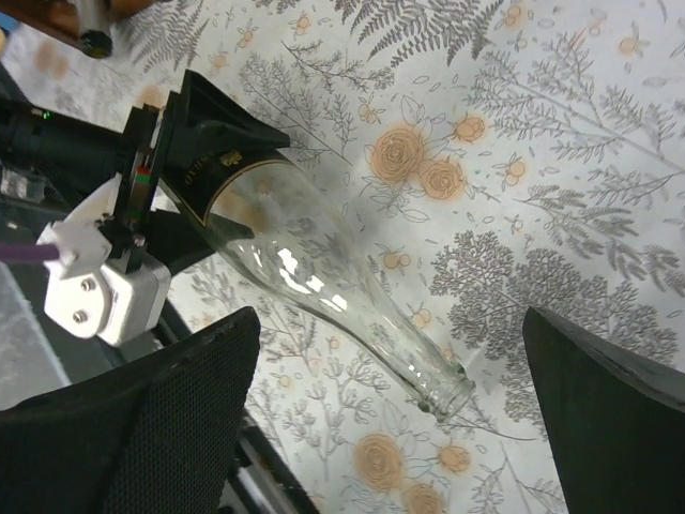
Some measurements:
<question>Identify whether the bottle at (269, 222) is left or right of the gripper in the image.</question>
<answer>For the bottle at (269, 222), it's left.</answer>
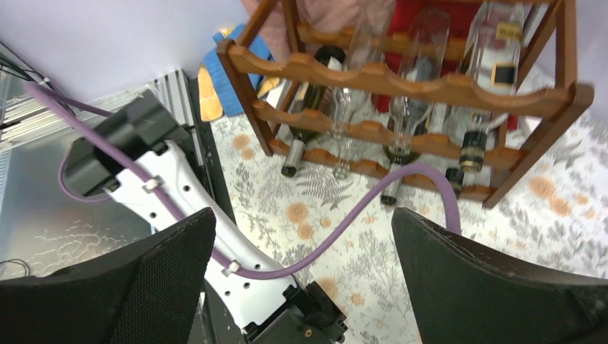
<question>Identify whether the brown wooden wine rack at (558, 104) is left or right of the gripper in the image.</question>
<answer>For the brown wooden wine rack at (558, 104), it's right.</answer>
